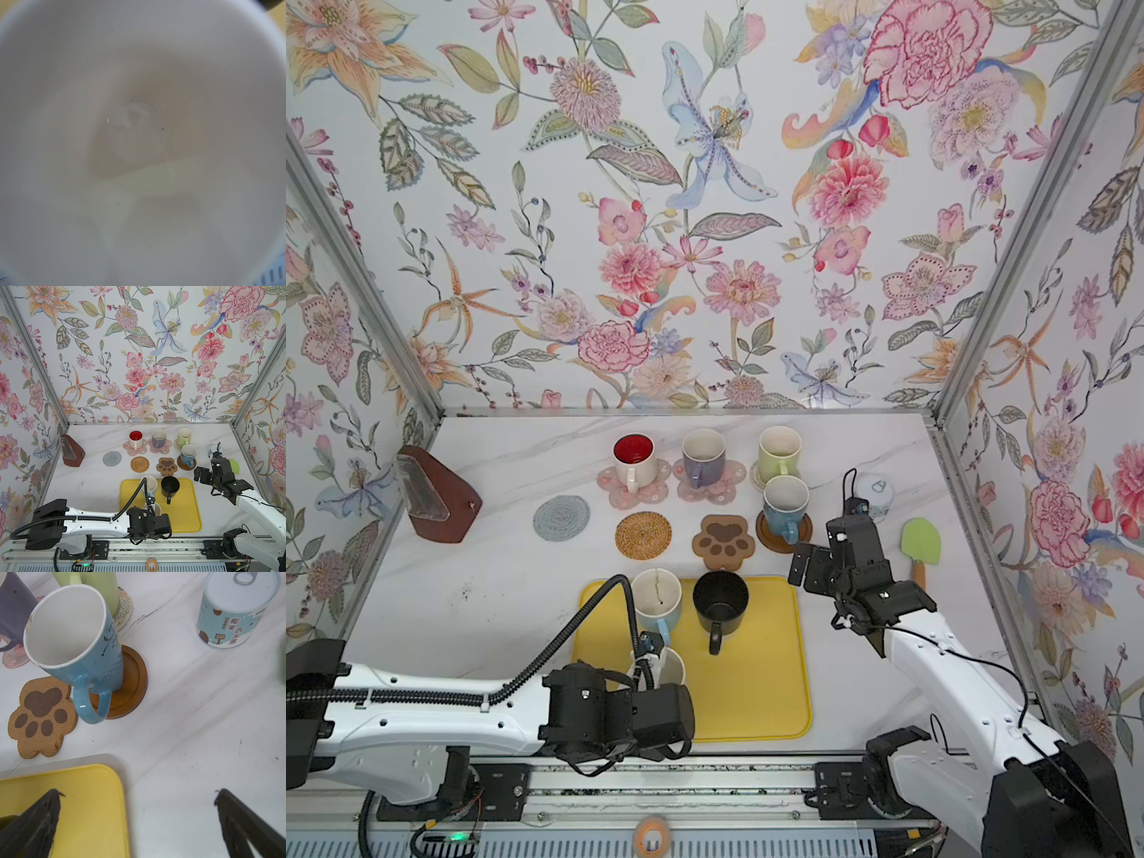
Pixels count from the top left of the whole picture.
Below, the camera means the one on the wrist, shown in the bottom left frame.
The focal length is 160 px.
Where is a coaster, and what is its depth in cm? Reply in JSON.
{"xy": [134, 683], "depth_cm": 22.6}
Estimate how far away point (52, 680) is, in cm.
26.1
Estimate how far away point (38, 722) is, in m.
0.245
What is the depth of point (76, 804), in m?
0.205
